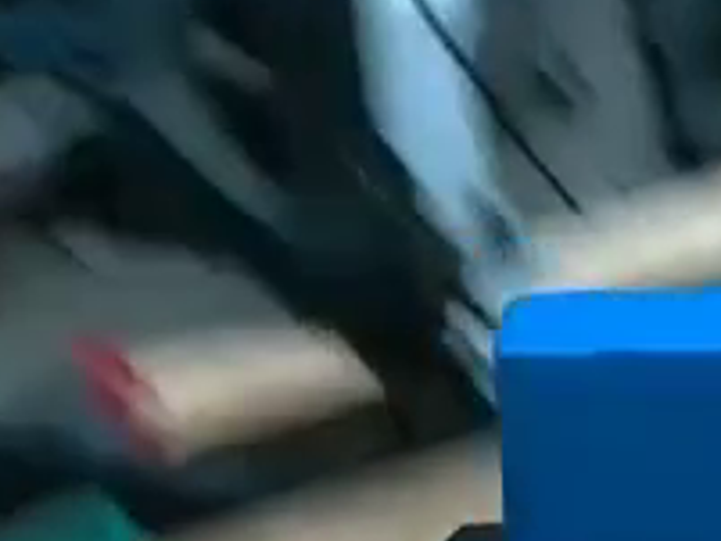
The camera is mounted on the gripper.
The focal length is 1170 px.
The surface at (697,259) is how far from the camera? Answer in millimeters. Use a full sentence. The camera is separated from the surface at (697,259) by 717 millimeters.
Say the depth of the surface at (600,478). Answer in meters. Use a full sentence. Measured from the camera, the surface at (600,478) is 0.090 meters away.
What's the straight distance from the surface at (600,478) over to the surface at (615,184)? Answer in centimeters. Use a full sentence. The estimated distance from the surface at (615,184) to the surface at (600,478) is 241.3 centimeters.
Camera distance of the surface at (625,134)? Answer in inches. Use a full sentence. The estimated depth of the surface at (625,134) from the camera is 102.2 inches.
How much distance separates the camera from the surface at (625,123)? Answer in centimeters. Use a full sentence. From where the picture was taken, the surface at (625,123) is about 264.3 centimeters away.
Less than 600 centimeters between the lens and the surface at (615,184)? yes
